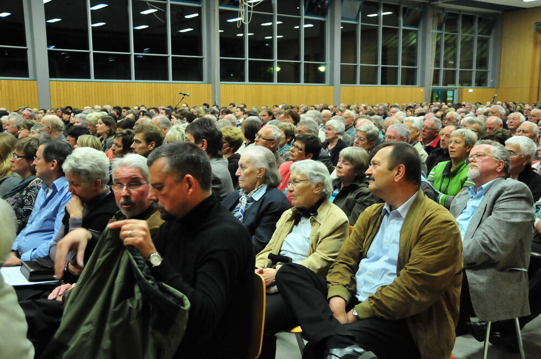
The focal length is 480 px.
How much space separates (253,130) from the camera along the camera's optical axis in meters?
6.00

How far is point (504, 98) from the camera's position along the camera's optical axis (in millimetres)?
25266

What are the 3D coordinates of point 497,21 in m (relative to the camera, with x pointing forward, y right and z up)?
(24.88, 11.77, 8.18)

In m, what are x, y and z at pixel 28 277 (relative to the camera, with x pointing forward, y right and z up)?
(2.44, -1.23, -0.50)

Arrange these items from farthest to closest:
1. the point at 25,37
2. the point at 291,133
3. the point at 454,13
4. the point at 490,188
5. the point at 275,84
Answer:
the point at 454,13 → the point at 275,84 → the point at 25,37 → the point at 291,133 → the point at 490,188

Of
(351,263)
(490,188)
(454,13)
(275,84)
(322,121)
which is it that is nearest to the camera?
(351,263)

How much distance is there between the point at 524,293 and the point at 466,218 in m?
0.59

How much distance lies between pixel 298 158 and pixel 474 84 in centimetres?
2304

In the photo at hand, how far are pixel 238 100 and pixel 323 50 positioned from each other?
15.0ft

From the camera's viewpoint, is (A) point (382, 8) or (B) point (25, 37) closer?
(B) point (25, 37)

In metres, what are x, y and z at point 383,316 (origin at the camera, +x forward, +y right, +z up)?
(2.23, 0.52, -0.64)

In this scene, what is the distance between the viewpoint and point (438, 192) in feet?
14.3

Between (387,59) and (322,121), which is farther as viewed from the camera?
(387,59)

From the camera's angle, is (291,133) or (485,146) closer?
(485,146)

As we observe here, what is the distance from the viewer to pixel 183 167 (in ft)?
6.15

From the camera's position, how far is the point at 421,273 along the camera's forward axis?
214cm

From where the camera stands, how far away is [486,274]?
278cm

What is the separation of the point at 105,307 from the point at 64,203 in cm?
176

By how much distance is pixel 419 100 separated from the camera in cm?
2217

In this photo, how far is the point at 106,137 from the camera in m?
7.04

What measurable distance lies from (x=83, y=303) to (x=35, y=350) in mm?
593

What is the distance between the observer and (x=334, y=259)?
108 inches

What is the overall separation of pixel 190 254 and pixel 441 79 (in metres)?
23.4
